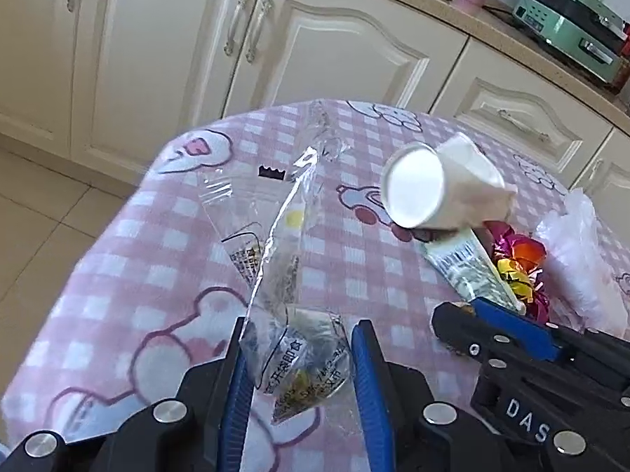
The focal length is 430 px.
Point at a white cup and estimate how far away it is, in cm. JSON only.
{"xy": [452, 186], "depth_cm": 25.2}
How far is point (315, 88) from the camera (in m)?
0.861
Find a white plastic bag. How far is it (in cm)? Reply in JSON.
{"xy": [577, 268], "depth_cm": 25.1}
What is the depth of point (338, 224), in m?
0.259
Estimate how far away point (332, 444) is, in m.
0.157
